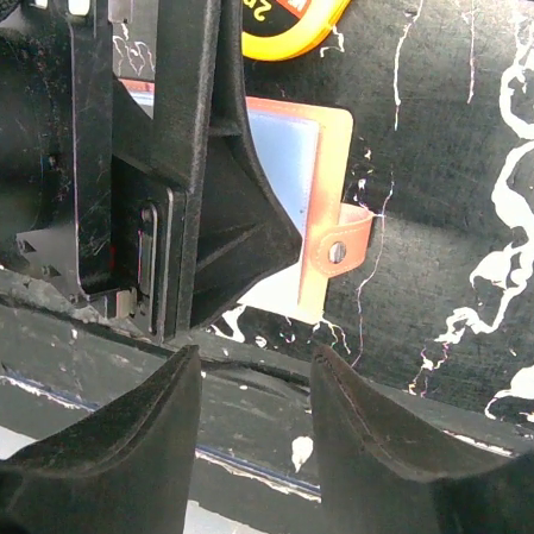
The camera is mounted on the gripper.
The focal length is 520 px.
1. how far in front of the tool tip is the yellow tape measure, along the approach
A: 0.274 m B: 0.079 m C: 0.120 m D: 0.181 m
C
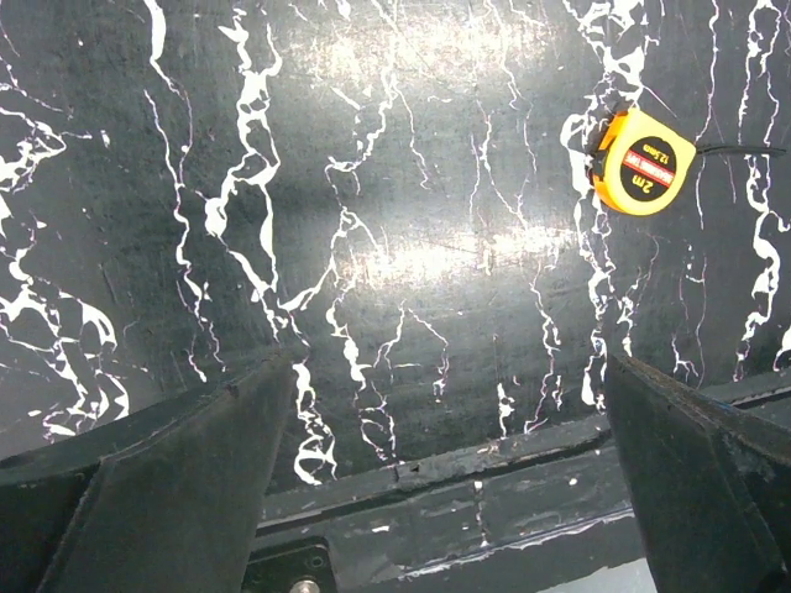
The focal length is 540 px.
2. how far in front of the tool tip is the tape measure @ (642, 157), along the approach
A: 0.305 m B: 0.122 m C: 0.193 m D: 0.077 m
C
